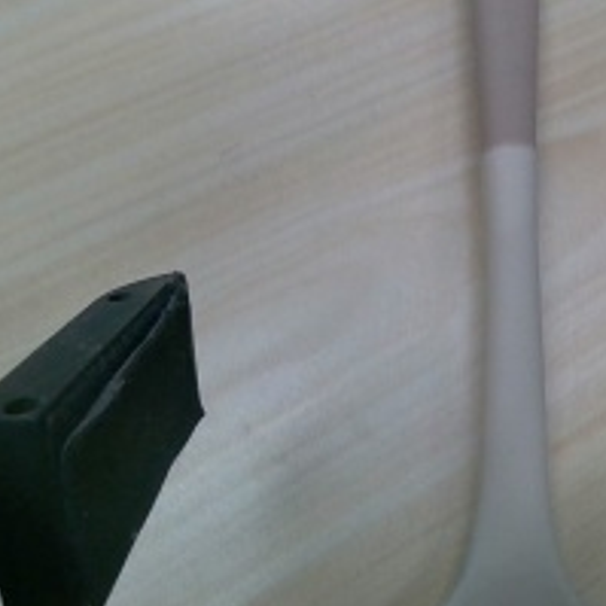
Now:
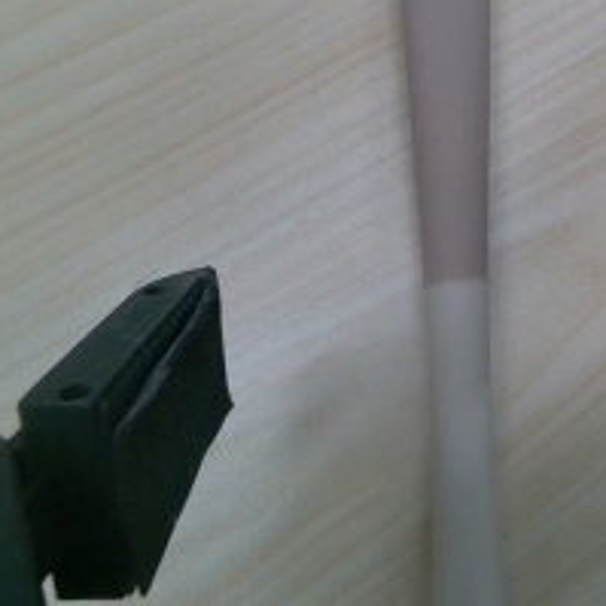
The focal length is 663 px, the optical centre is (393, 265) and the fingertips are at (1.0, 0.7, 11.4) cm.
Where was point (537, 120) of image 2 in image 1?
[576, 49]
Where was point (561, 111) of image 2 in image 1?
[596, 43]
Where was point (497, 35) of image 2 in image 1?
out of view
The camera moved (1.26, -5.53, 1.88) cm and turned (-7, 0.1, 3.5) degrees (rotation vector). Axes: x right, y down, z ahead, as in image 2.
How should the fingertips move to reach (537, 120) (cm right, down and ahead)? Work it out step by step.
Match in image 1: (576, 49)
Lens distortion: small
Without the rotation = (576, 49) rotated by (7, -0.1, -3.5) degrees = (567, -56)
Disparity in y = -56 - 120 = -176 px
Pixels from centre = -56 - 265 = -321 px
Depth = (focal length · move down - pixels from centre · move ahead) / disparity = (663 · (-5.53) - (-321) · 1.88) / (-176) = (-3666.39 - (-603.48)) / (-176) = -3062.91 / (-176) = 17.4 cm
Right of the camera = (x - centre x) · depth / focal length = (537 - 393) · 17.4 / 663 = 3.8 cm
Down from the camera = (y - centre y) · depth / focal length = (120 - 265) · 17.4 / 663 = -3.8 cm
Offset = (right, down, depth) - fingertips = (3.8, -3.8, 17.4) - (1.0, 0.7, 11.4) = (2.8, -4.5, 6.0) cm
If I closed now, would that point be between the fingertips? no
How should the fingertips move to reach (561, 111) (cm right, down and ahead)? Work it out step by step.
Match in image 1: (596, 43)
Lens distortion: small
Without the rotation = (596, 43) rotated by (7, -0.1, -3.5) degrees = (588, -64)
Disparity in y = -64 - 111 = -175 px
Pixels from centre = -64 - 265 = -329 px
Depth = (focal length · move down - pixels from centre · move ahead) / disparity = (663 · (-5.53) - (-329) · 1.88) / (-175) = (-3666.39 - (-618.52)) / (-175) = -3047.87 / (-175) = 17.4 cm
Right of the camera = (x - centre x) · depth / focal length = (561 - 393) · 17.4 / 663 = 4.4 cm
Down from the camera = (y - centre y) · depth / focal length = (111 - 265) · 17.4 / 663 = -4.0 cm
Offset = (right, down, depth) - fingertips = (4.4, -4.0, 17.4) - (1.0, 0.7, 11.4) = (3.4, -4.7, 6.0) cm
If I closed now, would that point be between the fingertips? no
